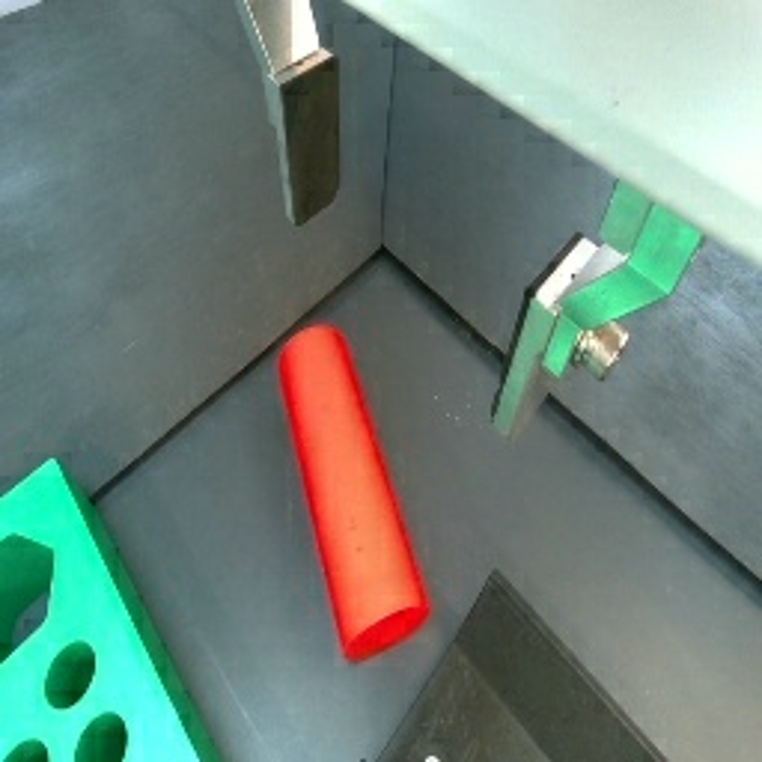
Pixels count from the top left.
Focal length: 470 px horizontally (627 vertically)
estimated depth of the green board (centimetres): 22
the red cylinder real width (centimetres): 5
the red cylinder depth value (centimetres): 26
